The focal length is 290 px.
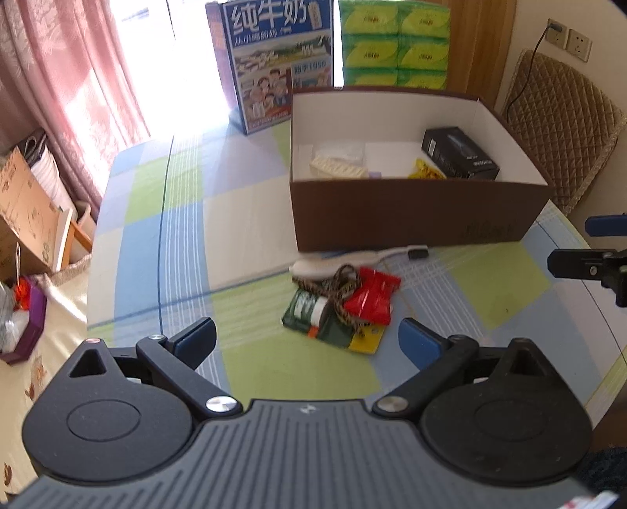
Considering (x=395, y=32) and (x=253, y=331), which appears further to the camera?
(x=395, y=32)

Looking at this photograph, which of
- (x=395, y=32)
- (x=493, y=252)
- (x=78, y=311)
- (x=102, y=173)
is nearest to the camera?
(x=493, y=252)

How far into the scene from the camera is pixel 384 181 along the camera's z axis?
0.28 meters

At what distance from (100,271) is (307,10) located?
57.8cm

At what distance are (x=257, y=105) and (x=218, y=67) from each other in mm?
116

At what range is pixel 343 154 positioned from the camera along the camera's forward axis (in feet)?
1.50

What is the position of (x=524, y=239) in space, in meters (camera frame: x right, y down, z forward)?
(0.341, -0.016, 0.366)

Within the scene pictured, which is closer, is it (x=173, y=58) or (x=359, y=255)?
(x=359, y=255)

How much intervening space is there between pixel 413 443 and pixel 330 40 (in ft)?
2.09

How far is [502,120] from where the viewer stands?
14.32 inches

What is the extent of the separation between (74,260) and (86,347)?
142.2 cm

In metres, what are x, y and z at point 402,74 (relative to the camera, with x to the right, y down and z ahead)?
(0.221, -0.411, 0.569)

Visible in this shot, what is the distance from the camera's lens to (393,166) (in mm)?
469

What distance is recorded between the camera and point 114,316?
0.33 m

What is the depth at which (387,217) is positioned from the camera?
1.051 ft

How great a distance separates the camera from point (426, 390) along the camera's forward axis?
2.56 inches

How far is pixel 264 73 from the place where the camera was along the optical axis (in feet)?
1.54
